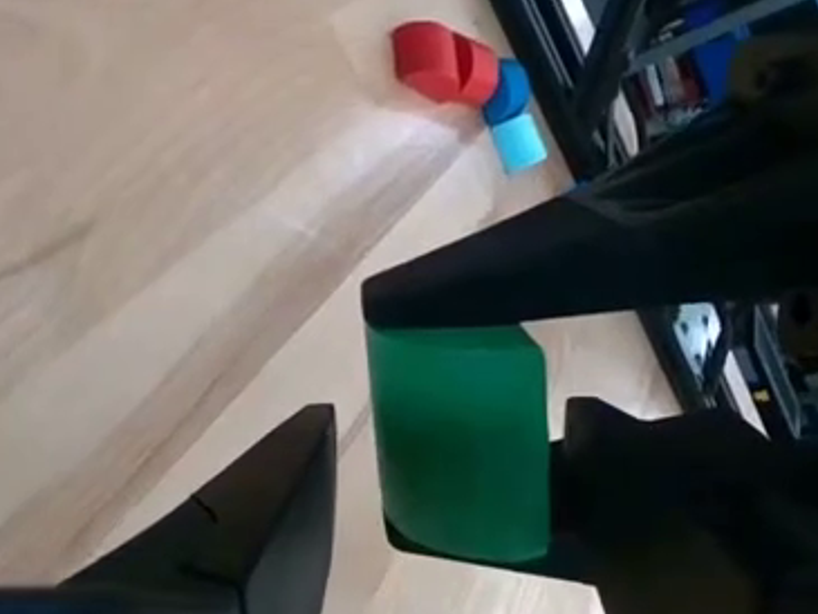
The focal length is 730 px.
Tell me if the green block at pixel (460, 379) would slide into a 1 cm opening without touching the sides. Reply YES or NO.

NO

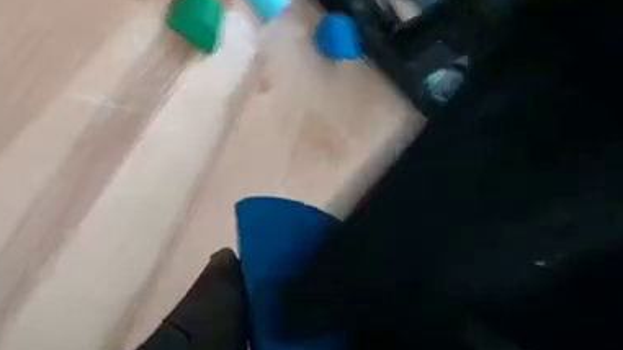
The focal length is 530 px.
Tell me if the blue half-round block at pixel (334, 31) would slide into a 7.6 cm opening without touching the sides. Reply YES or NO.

YES

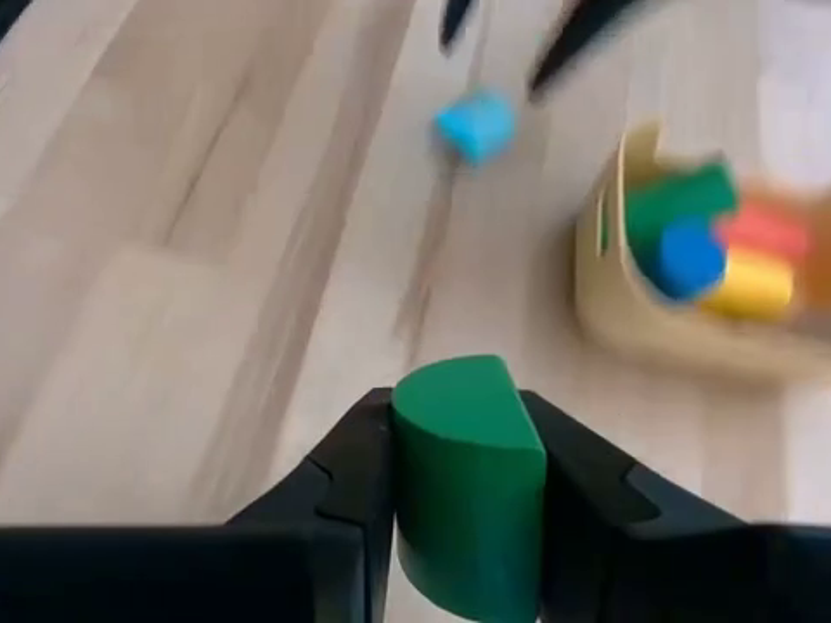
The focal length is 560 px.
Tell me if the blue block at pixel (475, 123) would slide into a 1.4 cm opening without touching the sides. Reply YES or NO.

NO

